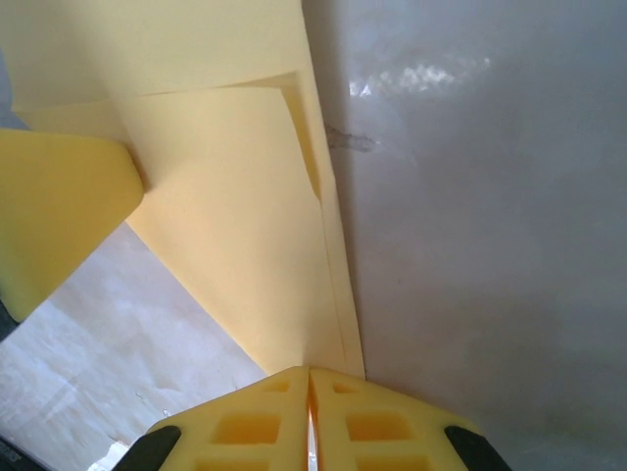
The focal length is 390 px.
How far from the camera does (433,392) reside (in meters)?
0.074

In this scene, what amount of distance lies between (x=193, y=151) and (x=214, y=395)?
78 millimetres

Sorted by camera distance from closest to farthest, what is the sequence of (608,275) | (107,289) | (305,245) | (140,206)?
(608,275) → (305,245) → (140,206) → (107,289)

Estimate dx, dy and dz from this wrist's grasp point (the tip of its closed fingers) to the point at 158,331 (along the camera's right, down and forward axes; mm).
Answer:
(-49, -7, 26)

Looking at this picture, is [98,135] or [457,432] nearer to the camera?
[457,432]

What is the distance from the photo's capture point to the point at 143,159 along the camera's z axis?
0.082m

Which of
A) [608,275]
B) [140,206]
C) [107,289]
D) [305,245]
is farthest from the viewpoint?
[107,289]

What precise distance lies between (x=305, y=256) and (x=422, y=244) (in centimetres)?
2.2

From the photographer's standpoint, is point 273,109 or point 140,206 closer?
point 273,109

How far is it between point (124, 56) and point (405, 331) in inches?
2.90

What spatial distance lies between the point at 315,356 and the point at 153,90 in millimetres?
63

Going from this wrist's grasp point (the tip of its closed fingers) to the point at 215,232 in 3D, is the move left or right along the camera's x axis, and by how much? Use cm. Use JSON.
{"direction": "left", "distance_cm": 2.2}

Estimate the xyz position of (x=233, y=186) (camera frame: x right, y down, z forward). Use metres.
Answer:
(-0.015, -0.010, 0.074)

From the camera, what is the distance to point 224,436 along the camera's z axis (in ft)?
0.222

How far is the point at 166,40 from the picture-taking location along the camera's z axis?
6.6 cm

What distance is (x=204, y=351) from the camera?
0.110 metres

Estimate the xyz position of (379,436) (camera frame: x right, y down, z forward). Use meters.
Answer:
(0.012, 0.037, 0.071)

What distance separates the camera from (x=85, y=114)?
0.275 feet

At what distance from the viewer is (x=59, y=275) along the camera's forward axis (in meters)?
0.060

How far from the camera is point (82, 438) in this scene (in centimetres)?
21.0

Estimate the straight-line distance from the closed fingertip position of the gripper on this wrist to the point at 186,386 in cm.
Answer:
5.3

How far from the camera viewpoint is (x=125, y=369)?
143 millimetres

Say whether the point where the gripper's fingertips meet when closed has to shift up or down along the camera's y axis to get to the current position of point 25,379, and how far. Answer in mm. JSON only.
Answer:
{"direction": "down", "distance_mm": 45}

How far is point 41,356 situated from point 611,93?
0.770 ft

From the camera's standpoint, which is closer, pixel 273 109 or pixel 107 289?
pixel 273 109

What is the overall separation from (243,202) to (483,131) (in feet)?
0.143

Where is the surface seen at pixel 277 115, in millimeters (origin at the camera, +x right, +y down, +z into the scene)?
(-6, -20, 63)
